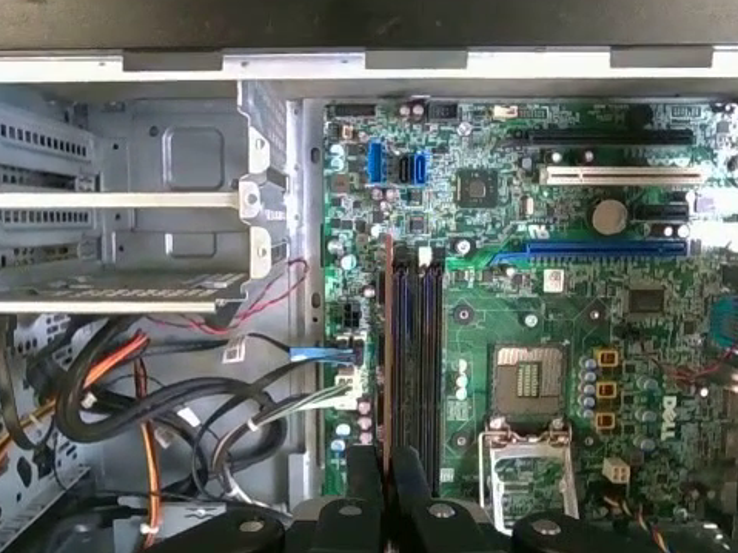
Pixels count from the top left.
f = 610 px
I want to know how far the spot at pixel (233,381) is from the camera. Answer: 13.0 inches
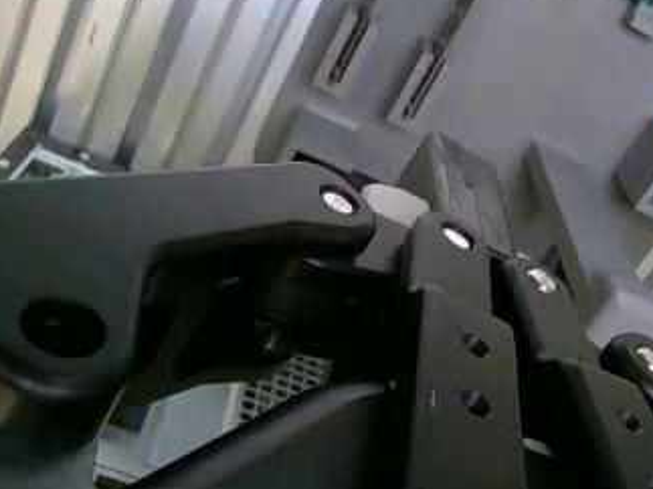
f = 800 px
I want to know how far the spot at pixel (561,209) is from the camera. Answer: 12.5 inches
